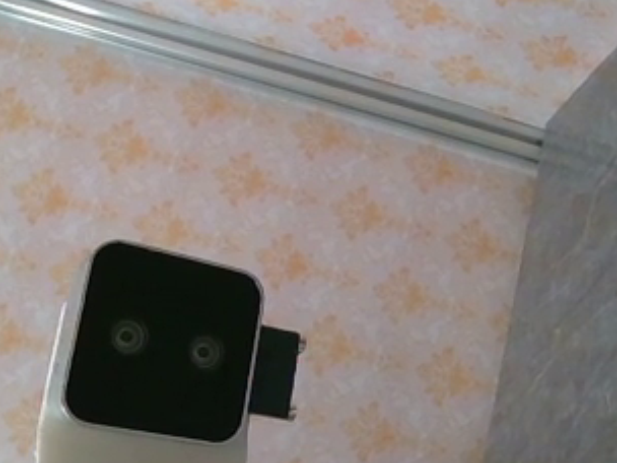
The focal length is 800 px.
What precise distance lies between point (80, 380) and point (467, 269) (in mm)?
675

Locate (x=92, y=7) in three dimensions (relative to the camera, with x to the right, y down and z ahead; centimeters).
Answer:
(-21.4, -22.0, 81.7)

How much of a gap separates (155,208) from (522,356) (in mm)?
380

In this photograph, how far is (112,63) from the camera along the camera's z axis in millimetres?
832

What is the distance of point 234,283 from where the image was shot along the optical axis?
0.625 feet

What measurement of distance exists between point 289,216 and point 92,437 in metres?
0.640

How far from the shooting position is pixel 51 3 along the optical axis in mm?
818

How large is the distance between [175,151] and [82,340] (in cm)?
65.3

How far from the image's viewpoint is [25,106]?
809 mm

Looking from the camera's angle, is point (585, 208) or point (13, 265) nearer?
point (585, 208)

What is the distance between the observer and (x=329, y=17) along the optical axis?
0.755m

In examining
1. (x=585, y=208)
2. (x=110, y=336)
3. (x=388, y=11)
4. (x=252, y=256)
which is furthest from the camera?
(x=252, y=256)

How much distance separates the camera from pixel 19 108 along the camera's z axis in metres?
0.808

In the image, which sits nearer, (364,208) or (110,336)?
(110,336)

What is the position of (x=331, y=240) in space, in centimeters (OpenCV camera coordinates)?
(2.4, 1.0, 80.6)

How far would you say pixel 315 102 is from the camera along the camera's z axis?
83.8cm

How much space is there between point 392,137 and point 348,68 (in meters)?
0.085

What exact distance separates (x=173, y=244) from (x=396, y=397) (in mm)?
265

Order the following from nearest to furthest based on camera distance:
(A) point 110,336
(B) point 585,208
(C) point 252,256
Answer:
(A) point 110,336
(B) point 585,208
(C) point 252,256

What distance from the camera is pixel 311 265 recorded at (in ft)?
2.609

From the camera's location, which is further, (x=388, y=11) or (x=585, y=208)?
(x=388, y=11)

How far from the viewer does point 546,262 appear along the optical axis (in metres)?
0.668

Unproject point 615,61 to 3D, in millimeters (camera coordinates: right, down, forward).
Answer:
(247, -135, 641)
